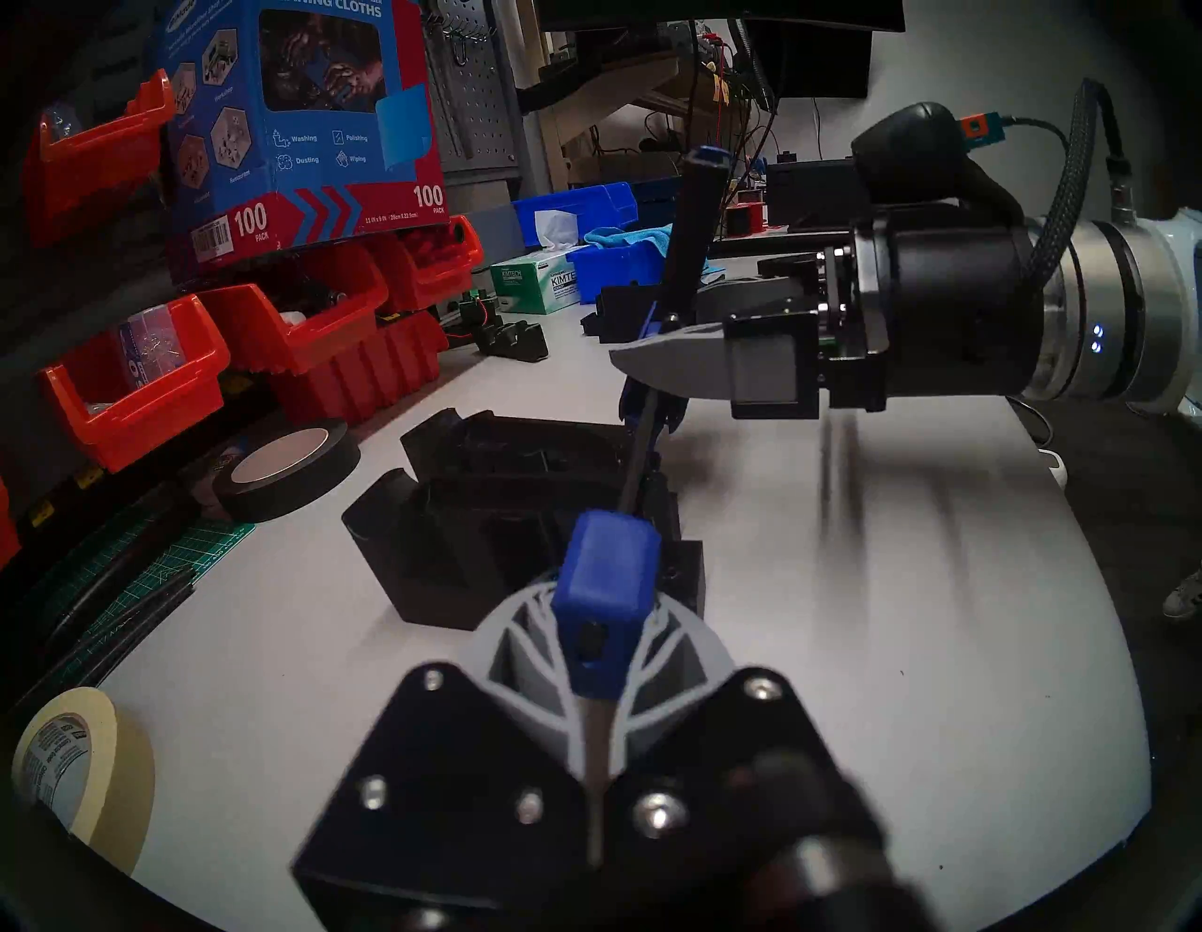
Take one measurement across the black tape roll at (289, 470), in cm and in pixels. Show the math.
Actual span ≈ 10.3 cm
Edge pixels: (225, 509), (351, 434)
Span in pixels = √((351 - 225)² + (509 - 434)²) = 147 px
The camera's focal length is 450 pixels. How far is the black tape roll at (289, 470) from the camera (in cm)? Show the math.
Depth = focal length × actual span / span in pixels = 450 × 10.3 / 147 = 31.5 cm
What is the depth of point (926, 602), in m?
0.157
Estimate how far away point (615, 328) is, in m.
0.473
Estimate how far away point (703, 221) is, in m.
0.185
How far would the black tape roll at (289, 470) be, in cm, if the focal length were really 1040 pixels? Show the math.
Depth = focal length × actual span / span in pixels = 1040 × 10.3 / 147 = 72.9 cm
